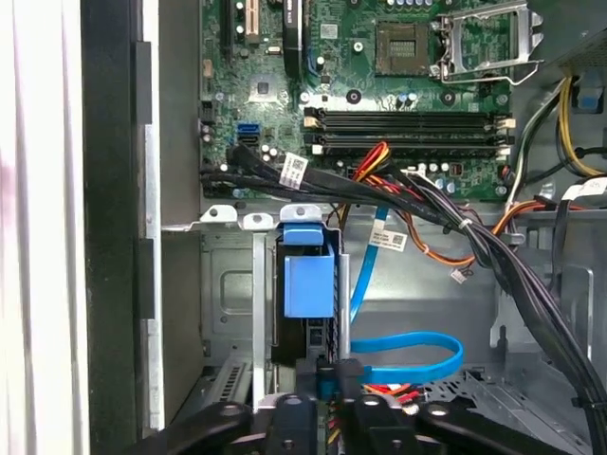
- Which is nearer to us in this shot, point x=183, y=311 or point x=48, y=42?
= point x=183, y=311
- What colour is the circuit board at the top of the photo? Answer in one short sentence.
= The circuit board is green.
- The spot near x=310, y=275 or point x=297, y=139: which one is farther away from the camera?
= point x=297, y=139
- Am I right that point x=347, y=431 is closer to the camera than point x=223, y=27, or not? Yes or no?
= yes
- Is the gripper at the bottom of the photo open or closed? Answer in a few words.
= It looks closed.
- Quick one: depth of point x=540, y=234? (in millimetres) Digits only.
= 257
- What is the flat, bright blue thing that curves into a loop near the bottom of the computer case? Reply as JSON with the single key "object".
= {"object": "cable"}
